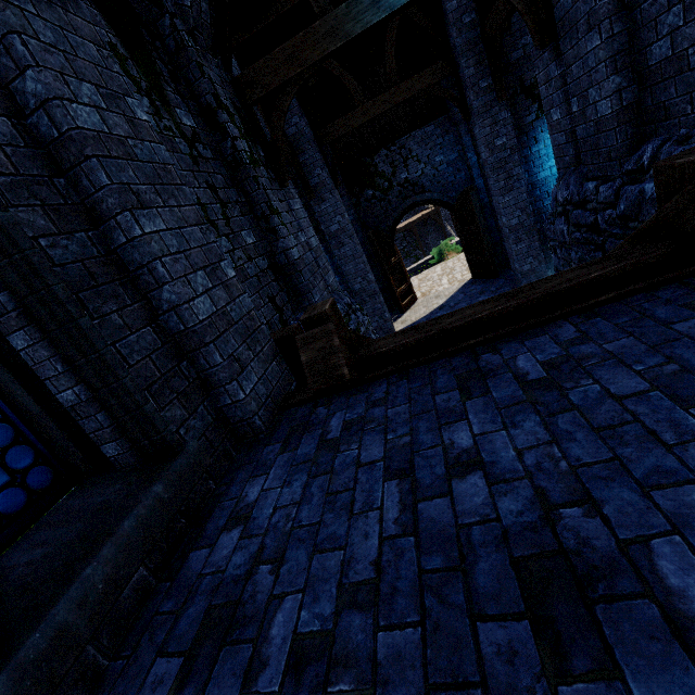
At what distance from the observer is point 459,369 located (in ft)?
9.04

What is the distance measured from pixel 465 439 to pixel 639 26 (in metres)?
4.98

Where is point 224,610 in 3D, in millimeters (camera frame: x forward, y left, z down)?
(1716, 609, 1300)

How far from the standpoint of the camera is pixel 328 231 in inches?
446

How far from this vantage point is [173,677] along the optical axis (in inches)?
60.1

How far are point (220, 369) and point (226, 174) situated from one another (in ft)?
10.8

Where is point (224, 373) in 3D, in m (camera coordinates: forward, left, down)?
(2.93, 1.04, 0.22)

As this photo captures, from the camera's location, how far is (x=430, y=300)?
47.1 feet

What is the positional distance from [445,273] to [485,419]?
16076mm

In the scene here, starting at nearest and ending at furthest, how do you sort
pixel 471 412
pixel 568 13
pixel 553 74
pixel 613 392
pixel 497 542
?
pixel 497 542
pixel 613 392
pixel 471 412
pixel 568 13
pixel 553 74

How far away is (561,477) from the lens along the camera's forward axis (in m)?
1.58

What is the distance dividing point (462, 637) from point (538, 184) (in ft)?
39.3

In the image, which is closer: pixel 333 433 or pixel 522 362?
pixel 522 362

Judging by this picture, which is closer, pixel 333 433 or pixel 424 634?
pixel 424 634

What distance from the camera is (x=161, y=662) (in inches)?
63.5

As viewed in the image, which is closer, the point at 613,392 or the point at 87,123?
the point at 613,392

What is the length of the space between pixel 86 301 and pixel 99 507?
1.28 m

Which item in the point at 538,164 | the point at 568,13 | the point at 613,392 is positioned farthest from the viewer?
the point at 538,164

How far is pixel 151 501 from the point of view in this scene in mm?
1889

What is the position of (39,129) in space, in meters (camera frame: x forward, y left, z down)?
(2.32, 2.06, -1.46)

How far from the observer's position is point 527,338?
9.00 ft

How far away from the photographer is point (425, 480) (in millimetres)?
1903

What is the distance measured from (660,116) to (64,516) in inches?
255
